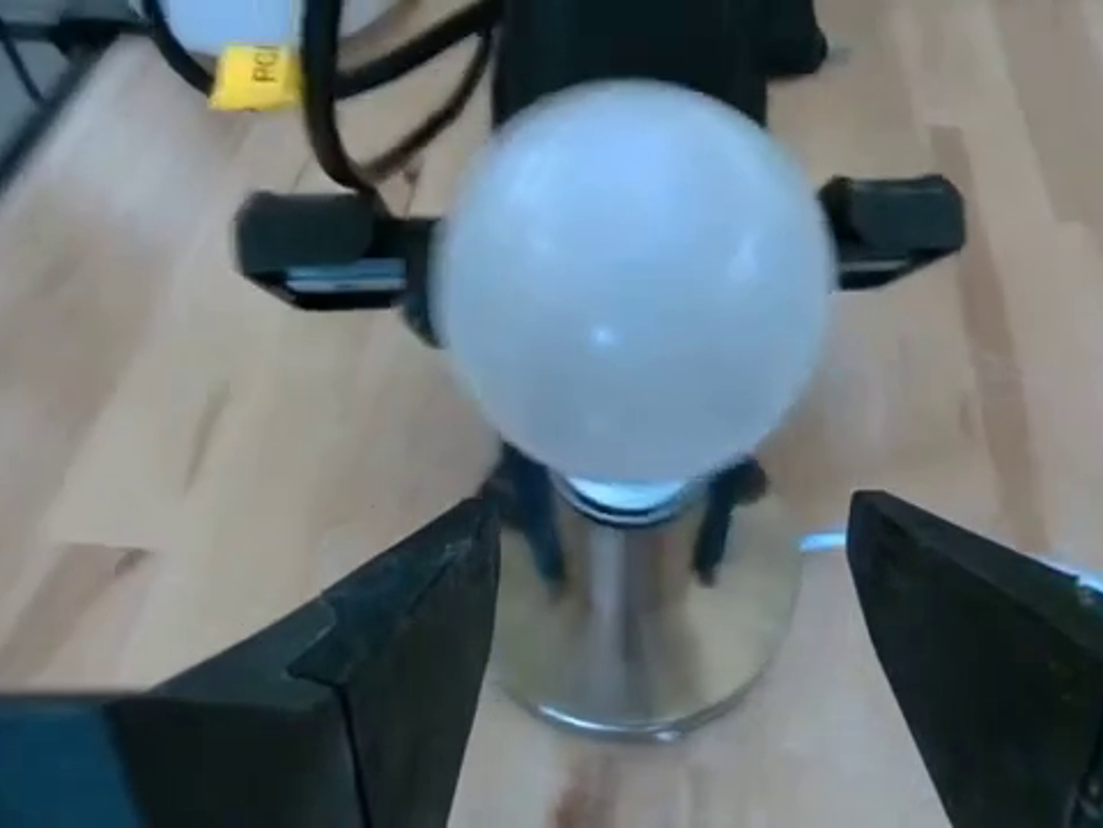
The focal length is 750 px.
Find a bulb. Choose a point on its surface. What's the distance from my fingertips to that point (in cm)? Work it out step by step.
Where the fingertips would meet: at (685, 543), depth: about 10.9 cm
Bulb: at (635, 256), depth: about 8.6 cm
Forward = object depth - fingertip depth = 8.6 - 10.9 = -2.3 cm
Right of the fingertips: about -0.8 cm
Down from the fingertips: about -3.7 cm
Straight-line distance = sqrt(forward^2 + right^2 + down^2) = sqrt((-2.3)^2 + (-0.8)^2 + (-3.7)^2) = 4.4 cm
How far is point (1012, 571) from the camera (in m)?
0.078
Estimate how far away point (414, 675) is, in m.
0.072
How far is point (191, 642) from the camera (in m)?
0.219
